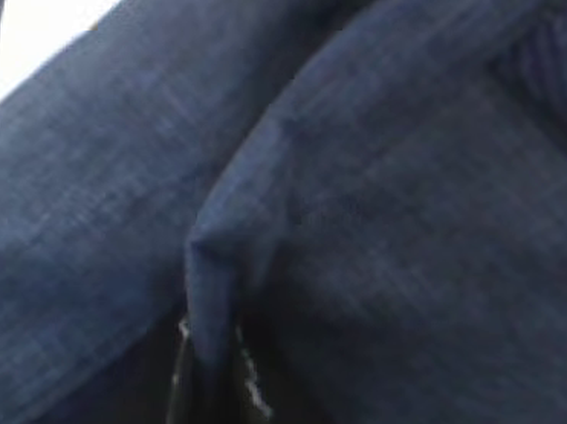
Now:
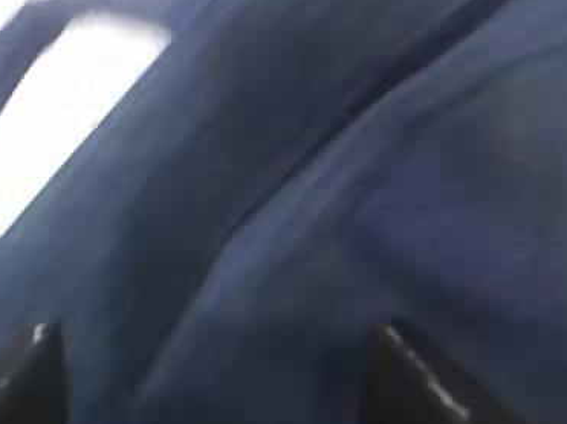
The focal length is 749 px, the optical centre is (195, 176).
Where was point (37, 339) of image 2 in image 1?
moved
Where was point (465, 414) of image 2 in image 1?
on the gripper
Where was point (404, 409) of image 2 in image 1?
on the gripper
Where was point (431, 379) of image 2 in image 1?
on the gripper
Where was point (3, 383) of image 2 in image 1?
on the gripper
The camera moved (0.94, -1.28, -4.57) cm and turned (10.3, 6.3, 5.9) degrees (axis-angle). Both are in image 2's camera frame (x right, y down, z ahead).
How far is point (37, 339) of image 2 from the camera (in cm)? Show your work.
In image 1: it moved, so can't triangulate
Depth ≈ 11.9 cm
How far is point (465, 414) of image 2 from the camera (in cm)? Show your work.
In image 1: it moves with the camera, so can't triangulate
Depth ≈ 9.0 cm
